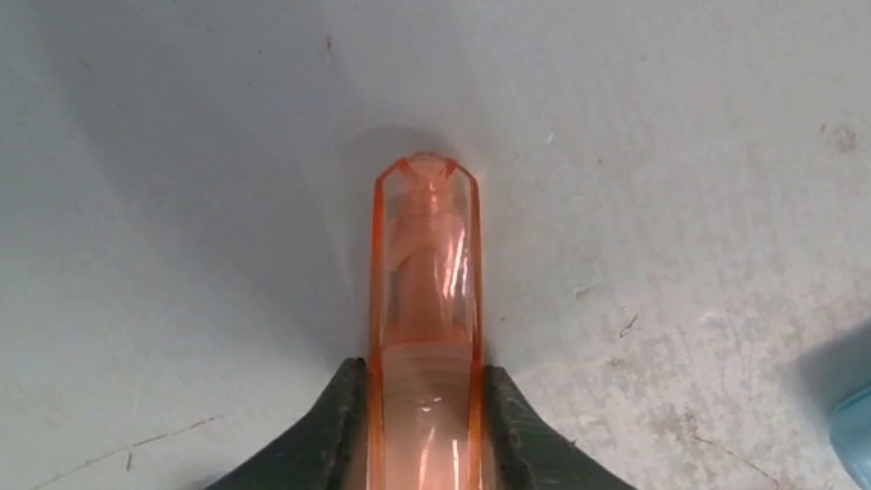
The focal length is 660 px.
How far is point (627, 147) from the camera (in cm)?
12.9
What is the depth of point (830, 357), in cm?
14.4
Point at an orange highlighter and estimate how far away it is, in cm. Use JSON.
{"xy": [427, 344], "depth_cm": 13.4}
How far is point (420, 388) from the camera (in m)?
0.136
